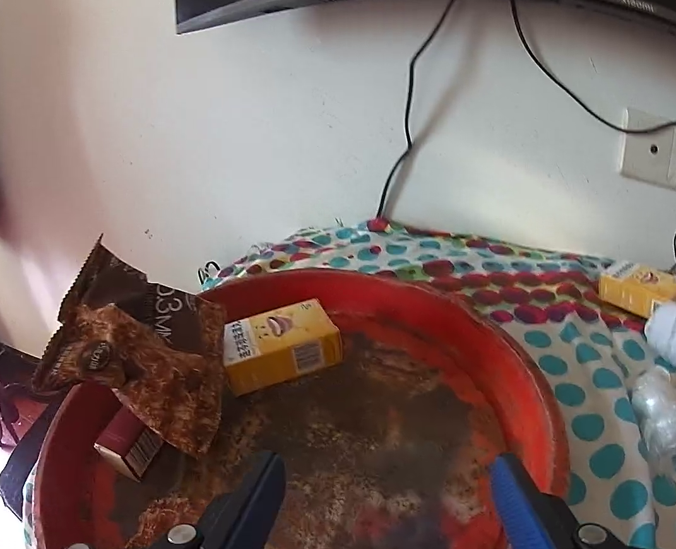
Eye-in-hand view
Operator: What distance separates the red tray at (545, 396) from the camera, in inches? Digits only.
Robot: 7.3
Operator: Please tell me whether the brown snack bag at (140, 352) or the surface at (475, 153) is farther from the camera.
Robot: surface at (475, 153)
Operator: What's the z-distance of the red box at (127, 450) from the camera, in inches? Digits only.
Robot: 7.6
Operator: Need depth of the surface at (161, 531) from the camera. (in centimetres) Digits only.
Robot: 16.9
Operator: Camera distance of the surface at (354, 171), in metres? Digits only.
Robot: 0.497
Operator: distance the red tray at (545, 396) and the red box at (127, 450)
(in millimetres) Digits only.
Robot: 251
